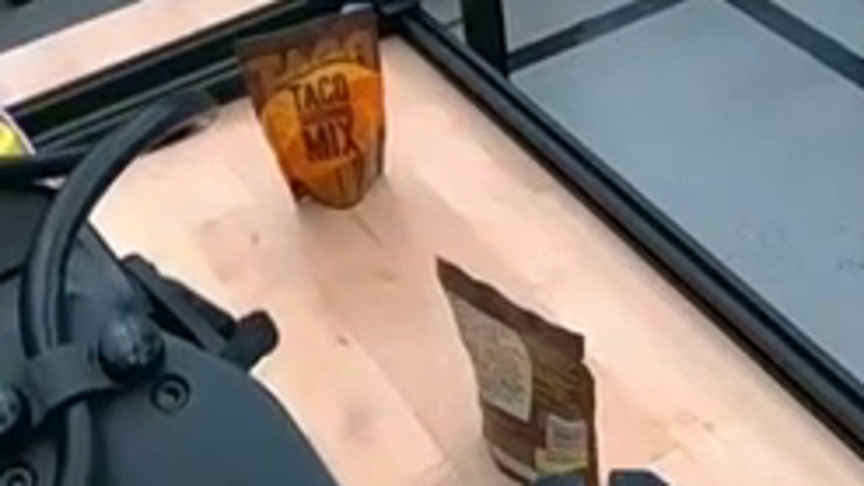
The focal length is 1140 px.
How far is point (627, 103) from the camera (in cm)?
217.7
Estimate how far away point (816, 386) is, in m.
0.542
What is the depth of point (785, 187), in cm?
194.6
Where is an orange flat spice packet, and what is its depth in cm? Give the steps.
Pixel: (320, 113)
Endpoints: (264, 131), (383, 102)
Size in pixels = √((383 - 264)² + (131 - 102)²) = 122 px
Real size ≈ 7.1 cm
Depth = focal length · real size / size in pixels = 1140 · 7.1 / 122 = 66.3 cm
